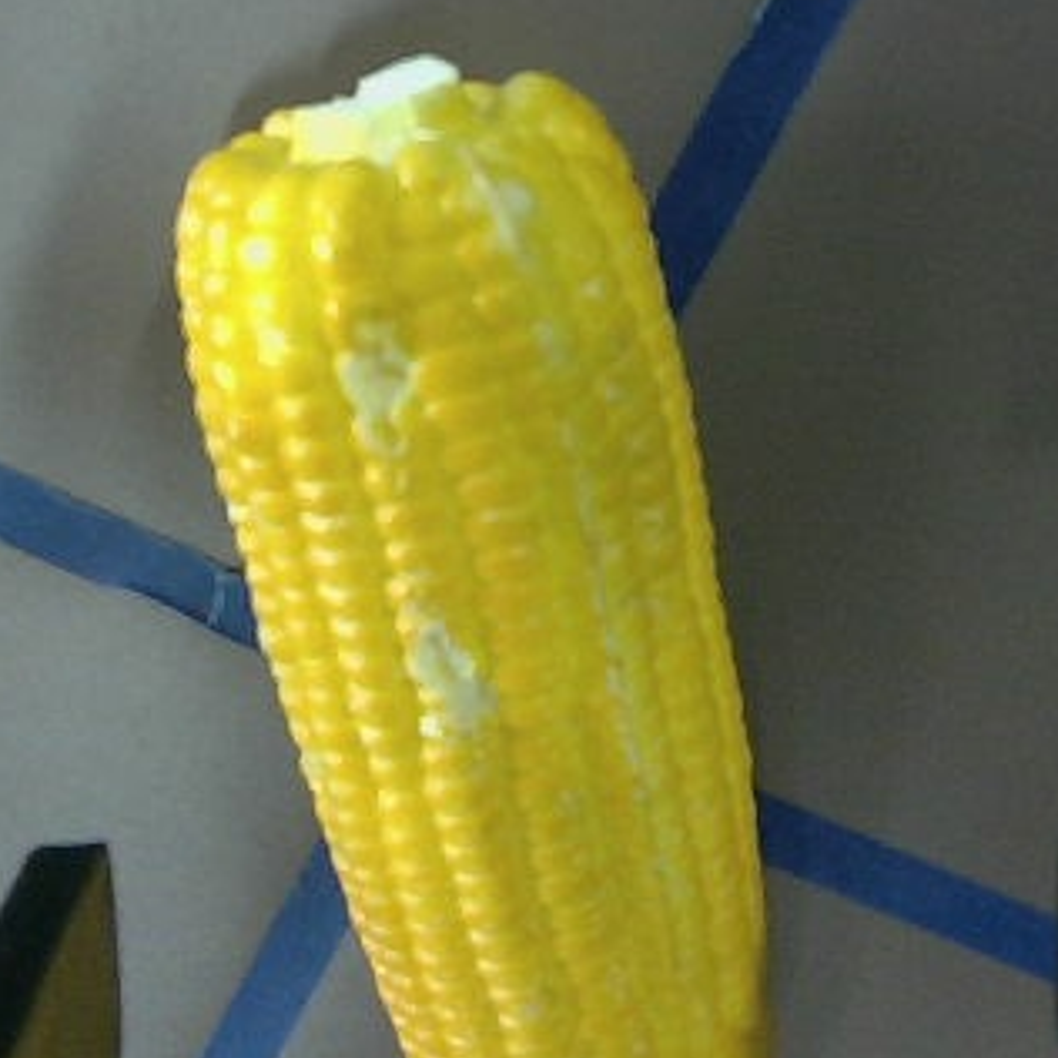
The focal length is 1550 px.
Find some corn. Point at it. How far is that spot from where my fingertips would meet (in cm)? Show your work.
Where the fingertips would meet: pixel (574, 871), depth ~ 16.0 cm
Corn: pixel (433, 359), depth ~ 15.7 cm
Ahead = object depth - fingertip depth = 15.7 - 16.0 = -0.3 cm
Right of the fingertips ~ -1.5 cm
Down from the fingertips ~ -5.3 cm
Distance = sqrt(ahead**2 + right**2 + down**2) = sqrt((-0.3)**2 + (-1.5)**2 + (-5.3)**2) = 5.5 cm
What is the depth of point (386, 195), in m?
0.16
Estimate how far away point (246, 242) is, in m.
0.16
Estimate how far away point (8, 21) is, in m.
0.18
